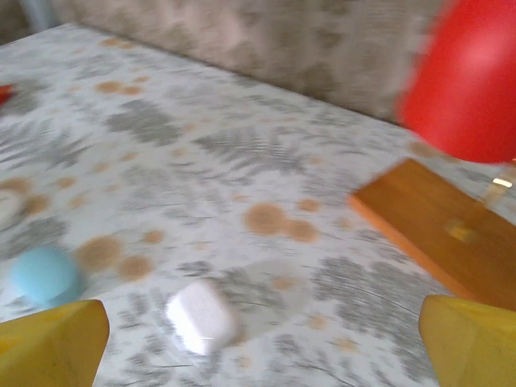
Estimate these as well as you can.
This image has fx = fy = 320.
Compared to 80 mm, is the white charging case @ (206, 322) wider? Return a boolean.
false

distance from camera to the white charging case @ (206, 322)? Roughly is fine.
approximately 249 mm

